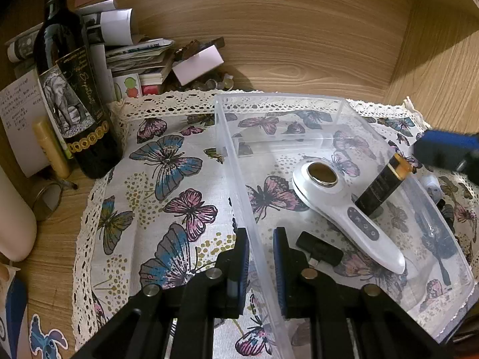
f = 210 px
(1) Turn the image upside down: which of the small black block at (320,250) or the black-and-gold cylinder at (382,184) would now appear higher?
Solution: The small black block.
(2) Suppose a robot drags the black-and-gold cylinder at (382,184) a little to the right. Relative to the image, is that away from the centre or toward the centre?
Solution: Away from the centre.
